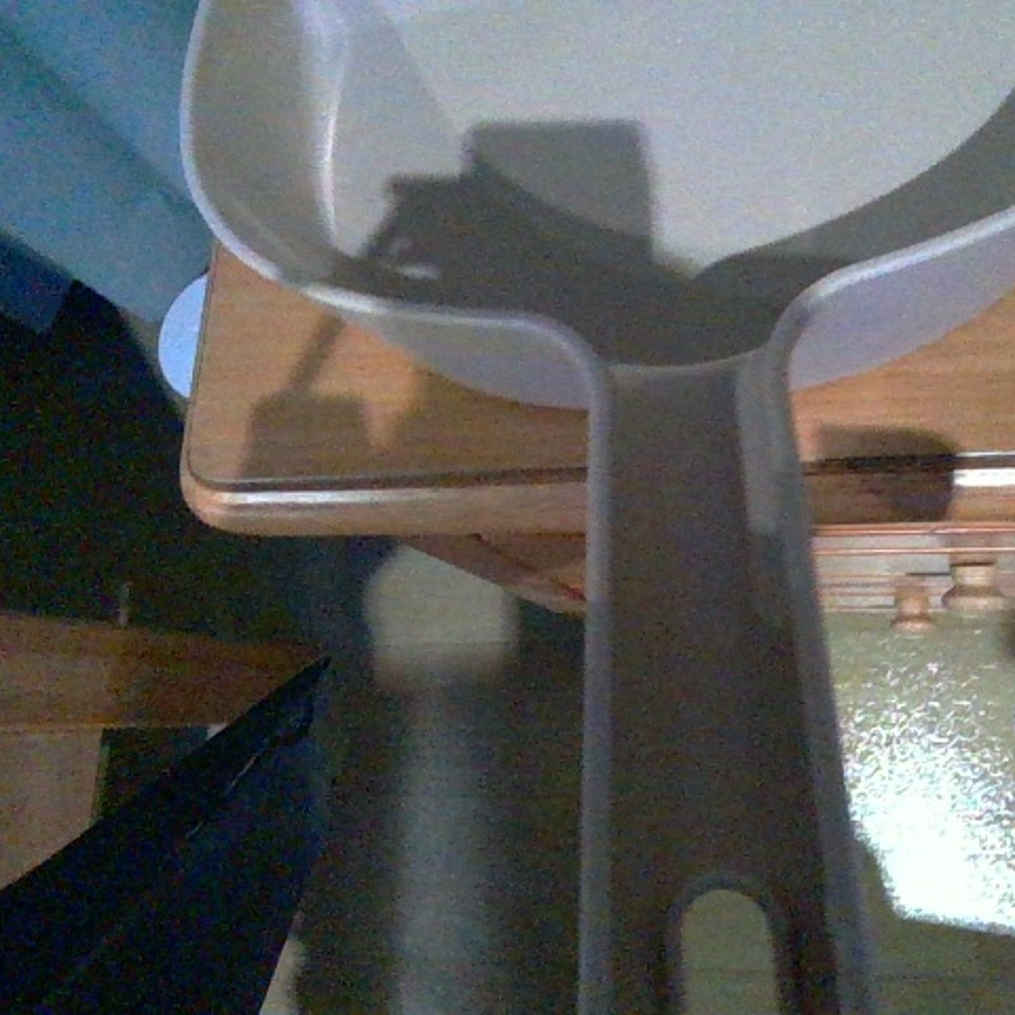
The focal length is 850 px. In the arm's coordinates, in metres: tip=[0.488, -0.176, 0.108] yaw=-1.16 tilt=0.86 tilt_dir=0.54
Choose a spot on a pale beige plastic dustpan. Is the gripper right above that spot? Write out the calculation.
Pale beige plastic dustpan: pixel (734, 127)
Spot straight below the gripper: (680, 699)
Error right in the picture ≈ 0.013 m
Error up in the picture ≈ 0.145 m
Picture right, in the arm's axes = (cos(yaw), sin(yaw)) = (cos(-1.16), sin(-1.16)) = (0.399, -0.917)
Picture up, in the arm's axes = (-sin(yaw), cos(yaw)) = (0.917, 0.399)
Move = error right · picture right + error up · picture up = 0.013 · (0.399, -0.917) + 0.145 · (0.917, 0.399) = (0.138, 0.046) m
Goal = tip + move = (0.488, -0.176) + (0.138, 0.046) = (0.626, -0.130) m
Distance to move = √(0.138² + 0.046²) = 0.145 m
Lined up (within 0.02 m)? 0.145 ≥ 0.02, so no
